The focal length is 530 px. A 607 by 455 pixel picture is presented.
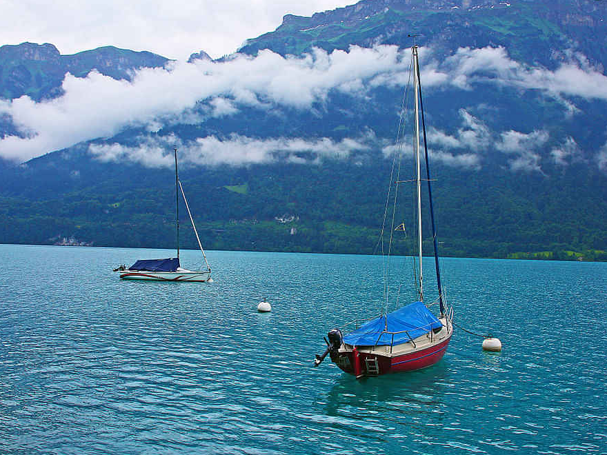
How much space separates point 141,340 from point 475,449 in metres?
32.8

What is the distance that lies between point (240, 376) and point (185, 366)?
4.84m

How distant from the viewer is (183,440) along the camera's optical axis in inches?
930

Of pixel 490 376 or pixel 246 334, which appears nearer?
pixel 490 376

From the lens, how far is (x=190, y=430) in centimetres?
2493

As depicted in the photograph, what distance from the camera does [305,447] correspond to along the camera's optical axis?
2324 centimetres

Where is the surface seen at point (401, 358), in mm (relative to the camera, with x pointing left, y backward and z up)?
(-6375, -34017, -8484)

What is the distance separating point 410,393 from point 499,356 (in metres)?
15.5

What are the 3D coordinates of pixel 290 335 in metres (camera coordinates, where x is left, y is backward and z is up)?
(1.22, -51.88, -10.61)

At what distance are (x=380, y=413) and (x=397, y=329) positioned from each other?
8.92m

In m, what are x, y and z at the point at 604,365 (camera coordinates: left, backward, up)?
(-24.24, -41.71, -11.11)

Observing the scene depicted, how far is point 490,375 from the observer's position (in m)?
37.4

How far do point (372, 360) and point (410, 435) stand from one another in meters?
8.01

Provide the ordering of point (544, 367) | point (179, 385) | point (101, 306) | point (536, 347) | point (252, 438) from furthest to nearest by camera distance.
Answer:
point (101, 306) → point (536, 347) → point (544, 367) → point (179, 385) → point (252, 438)

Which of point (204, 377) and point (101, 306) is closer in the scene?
point (204, 377)

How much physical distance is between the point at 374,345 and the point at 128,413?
1533 cm

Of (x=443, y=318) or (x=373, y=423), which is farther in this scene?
(x=443, y=318)

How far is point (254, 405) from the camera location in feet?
95.2

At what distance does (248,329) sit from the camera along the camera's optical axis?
2170 inches

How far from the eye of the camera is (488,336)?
1931 inches

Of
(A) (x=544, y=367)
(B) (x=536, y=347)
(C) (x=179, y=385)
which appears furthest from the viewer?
(B) (x=536, y=347)

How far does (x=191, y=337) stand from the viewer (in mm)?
49694

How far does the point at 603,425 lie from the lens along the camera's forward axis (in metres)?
26.8
